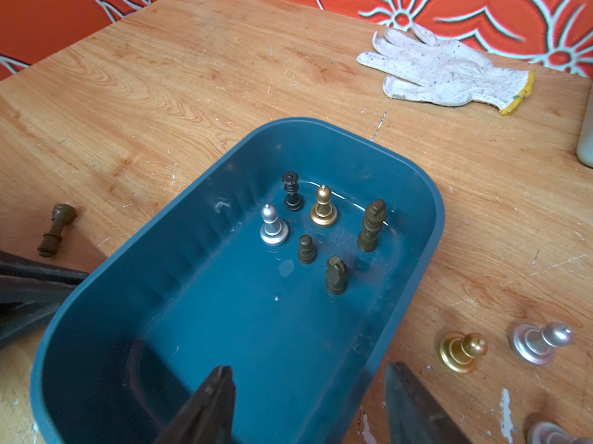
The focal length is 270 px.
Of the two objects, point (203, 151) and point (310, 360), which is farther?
point (203, 151)

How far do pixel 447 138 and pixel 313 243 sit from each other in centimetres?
19.8

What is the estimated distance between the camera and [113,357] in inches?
7.73

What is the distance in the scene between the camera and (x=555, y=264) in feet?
0.72

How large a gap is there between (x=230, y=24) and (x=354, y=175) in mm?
431

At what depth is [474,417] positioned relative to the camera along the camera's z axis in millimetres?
172

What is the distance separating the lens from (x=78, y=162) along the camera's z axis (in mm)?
338

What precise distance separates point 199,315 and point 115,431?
0.257 ft

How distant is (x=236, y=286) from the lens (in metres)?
0.23

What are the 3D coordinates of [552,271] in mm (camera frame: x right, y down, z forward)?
(211, 38, 215)

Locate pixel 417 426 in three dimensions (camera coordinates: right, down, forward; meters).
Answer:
(0.031, 0.048, 0.068)

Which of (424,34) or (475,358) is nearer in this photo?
(475,358)

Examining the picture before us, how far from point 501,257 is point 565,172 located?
12.9cm

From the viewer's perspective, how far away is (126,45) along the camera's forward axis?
490mm

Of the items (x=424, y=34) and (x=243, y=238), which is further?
(x=424, y=34)

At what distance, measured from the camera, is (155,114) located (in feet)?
1.23

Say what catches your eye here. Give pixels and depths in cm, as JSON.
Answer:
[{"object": "teal storage box", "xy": [221, 318], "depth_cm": 21.9}]

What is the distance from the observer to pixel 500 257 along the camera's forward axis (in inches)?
8.91
